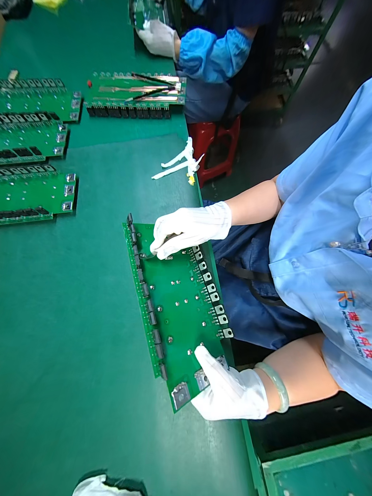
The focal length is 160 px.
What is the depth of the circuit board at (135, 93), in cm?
48.1
